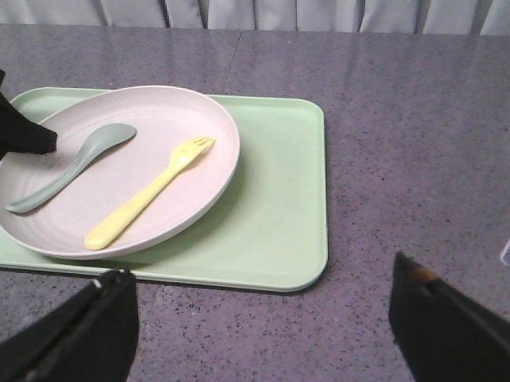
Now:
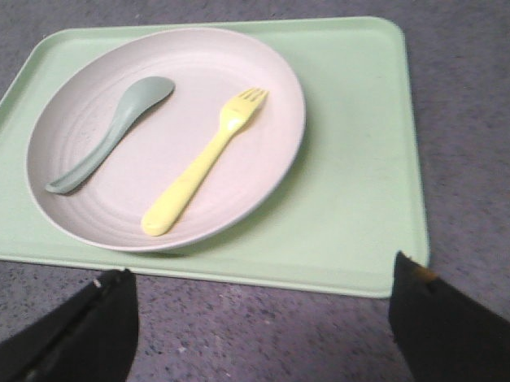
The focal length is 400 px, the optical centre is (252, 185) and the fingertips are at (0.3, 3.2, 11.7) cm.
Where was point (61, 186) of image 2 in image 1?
[20, 206]
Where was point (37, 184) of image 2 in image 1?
out of view
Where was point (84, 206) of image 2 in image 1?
[37, 225]
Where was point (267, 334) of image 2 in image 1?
[191, 322]
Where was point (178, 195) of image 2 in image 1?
[121, 218]
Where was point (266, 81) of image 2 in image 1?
[214, 131]
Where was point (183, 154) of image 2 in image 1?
[133, 185]
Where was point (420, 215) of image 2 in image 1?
[324, 236]
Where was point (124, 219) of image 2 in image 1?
[71, 237]
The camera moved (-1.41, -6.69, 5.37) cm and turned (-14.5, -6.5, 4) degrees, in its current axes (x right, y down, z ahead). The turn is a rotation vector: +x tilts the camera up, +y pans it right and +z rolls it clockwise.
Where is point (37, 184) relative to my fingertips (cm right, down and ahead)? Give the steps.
Match in image 1: out of view, so can't triangulate
Depth ~ 30.2 cm
Right of the camera = (x - centre x) * depth / focal length = (37 - 252) * 30.2 / 400 = -16.2 cm
Down from the camera = (y - centre y) * depth / focal length = (184 - 185) * 30.2 / 400 = -0.1 cm
Offset = (right, down, depth) - fingertips = (-16.2, -0.1, 30.2) - (0.3, 3.2, 11.7) = (-16.5, -3.3, 18.5) cm
Between the fingers? no
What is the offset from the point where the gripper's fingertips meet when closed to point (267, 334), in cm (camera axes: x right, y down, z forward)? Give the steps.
Match in image 1: (191, 322)
Lens distortion: small
Without the rotation = (191, 322) rotated by (14.5, 6.5, -4) degrees = (245, 217)
Disparity in y = 217 - 334 = -117 px
Pixels from centre = 217 - 185 = 32 px
Depth = (focal length * move down - pixels from centre * move ahead) / disparity = (400 * (-6.69) - 32 * 5.37) / (-117) = (-2676 - 171.84) / (-117) = -2847.84 / (-117) = 24.3 cm
Right of the camera = (x - centre x) * depth / focal length = (267 - 252) * 24.3 / 400 = 0.9 cm
Down from the camera = (y - centre y) * depth / focal length = (334 - 185) * 24.3 / 400 = 9.1 cm
Offset = (right, down, depth) - fingertips = (0.9, 9.1, 24.3) - (0.3, 3.2, 11.7) = (0.6, 5.9, 12.6) cm
Between the fingers? no
